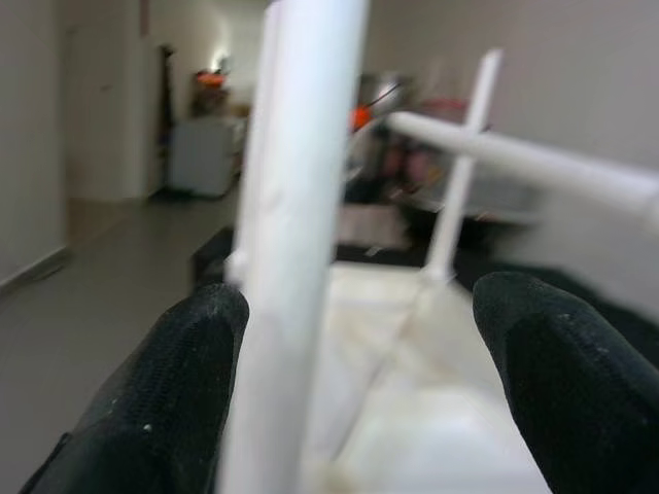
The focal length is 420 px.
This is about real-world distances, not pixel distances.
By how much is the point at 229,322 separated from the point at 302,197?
0.064 m

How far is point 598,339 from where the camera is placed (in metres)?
0.067

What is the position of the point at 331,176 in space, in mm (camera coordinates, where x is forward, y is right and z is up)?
(145, 0, 25)

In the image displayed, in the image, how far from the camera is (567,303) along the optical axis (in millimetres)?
75

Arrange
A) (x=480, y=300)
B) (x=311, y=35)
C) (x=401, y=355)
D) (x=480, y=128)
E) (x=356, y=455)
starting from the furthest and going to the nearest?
1. (x=480, y=128)
2. (x=401, y=355)
3. (x=356, y=455)
4. (x=311, y=35)
5. (x=480, y=300)

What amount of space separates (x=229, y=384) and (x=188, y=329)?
17 mm

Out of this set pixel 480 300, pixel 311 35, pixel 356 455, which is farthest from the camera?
pixel 356 455

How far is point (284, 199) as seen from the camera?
0.460 ft

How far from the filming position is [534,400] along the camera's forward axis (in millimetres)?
74

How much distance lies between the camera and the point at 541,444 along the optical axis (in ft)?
0.240

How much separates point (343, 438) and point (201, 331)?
11.63 inches

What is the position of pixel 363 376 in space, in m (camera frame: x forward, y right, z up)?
(0.408, 0.031, -0.122)

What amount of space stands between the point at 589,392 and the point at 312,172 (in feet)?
0.333

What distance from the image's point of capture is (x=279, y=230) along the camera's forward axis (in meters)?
0.139

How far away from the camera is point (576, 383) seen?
66 mm

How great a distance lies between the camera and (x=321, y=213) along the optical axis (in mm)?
144

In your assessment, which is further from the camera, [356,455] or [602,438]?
[356,455]

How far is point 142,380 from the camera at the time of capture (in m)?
0.062

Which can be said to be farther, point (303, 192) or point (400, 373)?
point (400, 373)

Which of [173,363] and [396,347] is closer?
[173,363]

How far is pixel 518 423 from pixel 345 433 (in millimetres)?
285

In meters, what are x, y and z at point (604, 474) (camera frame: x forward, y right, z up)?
(0.062, 0.040, -0.033)
